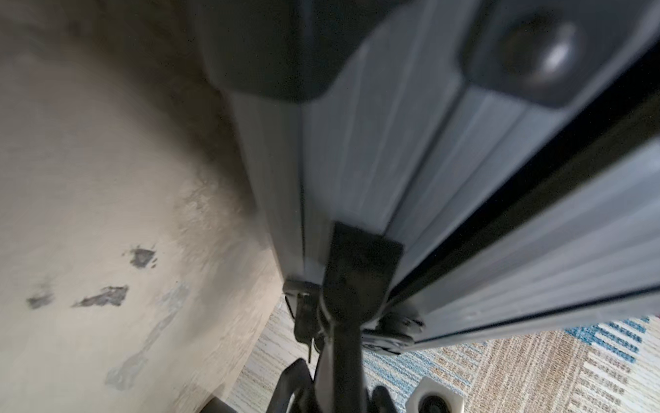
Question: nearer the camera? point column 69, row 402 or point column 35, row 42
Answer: Point column 35, row 42.

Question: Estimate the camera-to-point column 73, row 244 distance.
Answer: 106 millimeters.

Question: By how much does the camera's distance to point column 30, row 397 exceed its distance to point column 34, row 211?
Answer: 29 millimeters.

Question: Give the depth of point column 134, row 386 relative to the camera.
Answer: 187 millimeters.

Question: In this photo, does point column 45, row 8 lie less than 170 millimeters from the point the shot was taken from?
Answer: Yes.

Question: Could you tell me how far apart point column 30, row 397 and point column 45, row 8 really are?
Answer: 120 millimeters.

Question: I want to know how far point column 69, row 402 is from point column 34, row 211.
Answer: 95 millimeters.

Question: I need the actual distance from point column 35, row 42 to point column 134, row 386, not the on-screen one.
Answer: 177 millimeters.

